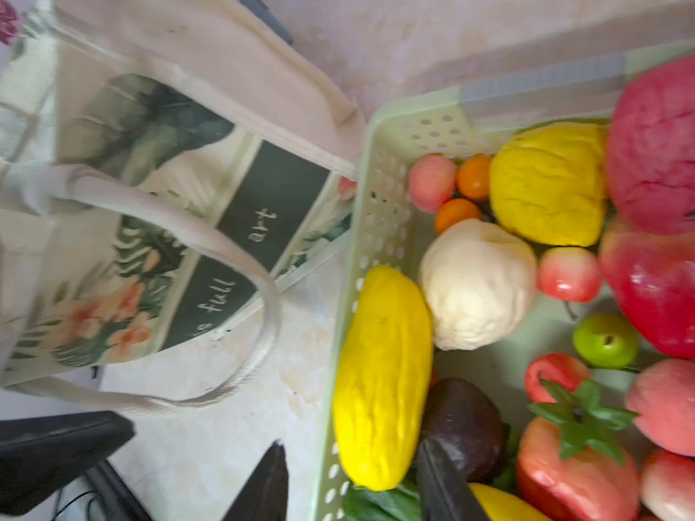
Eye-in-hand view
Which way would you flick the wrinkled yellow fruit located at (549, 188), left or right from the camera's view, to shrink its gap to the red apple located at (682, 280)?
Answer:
Right
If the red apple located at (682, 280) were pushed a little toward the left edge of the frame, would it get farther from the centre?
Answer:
No
